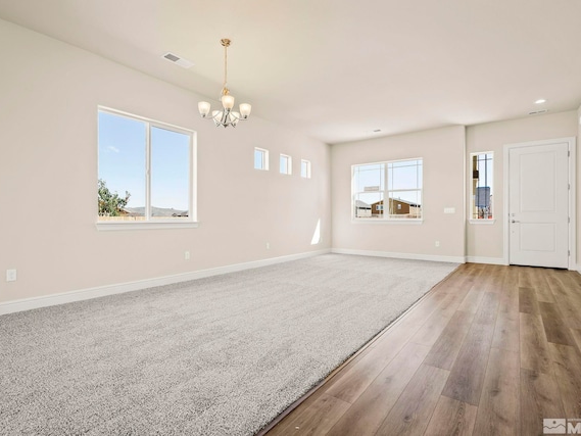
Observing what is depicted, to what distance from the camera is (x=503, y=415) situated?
1597 millimetres

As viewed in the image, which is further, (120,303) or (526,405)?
(120,303)

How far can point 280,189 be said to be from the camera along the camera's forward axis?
6836 mm

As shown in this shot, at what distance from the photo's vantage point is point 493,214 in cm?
675

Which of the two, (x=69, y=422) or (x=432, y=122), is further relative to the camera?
(x=432, y=122)

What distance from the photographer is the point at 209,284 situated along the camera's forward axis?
4527 mm

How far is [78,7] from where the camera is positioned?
9.50 feet

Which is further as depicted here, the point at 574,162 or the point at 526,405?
the point at 574,162

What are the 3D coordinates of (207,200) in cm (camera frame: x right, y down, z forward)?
(-140, -29, 518)

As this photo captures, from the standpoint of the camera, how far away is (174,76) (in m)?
4.36

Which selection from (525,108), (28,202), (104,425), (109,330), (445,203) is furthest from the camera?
(445,203)

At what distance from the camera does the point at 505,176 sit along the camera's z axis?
660 centimetres

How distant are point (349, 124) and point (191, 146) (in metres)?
3.47

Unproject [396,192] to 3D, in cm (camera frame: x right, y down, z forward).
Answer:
(263, -64, 783)

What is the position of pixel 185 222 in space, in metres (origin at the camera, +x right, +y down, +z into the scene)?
(-1.66, 0.06, 4.81)

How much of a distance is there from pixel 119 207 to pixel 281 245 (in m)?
3.51

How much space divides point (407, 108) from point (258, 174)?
10.0 feet

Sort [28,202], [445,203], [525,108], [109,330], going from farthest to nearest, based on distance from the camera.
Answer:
[445,203], [525,108], [28,202], [109,330]

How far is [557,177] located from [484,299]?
4.01 meters

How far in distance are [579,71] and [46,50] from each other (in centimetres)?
675

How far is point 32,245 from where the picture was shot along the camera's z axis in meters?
3.25

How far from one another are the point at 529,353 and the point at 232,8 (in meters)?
3.79

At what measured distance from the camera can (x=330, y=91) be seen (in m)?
4.97
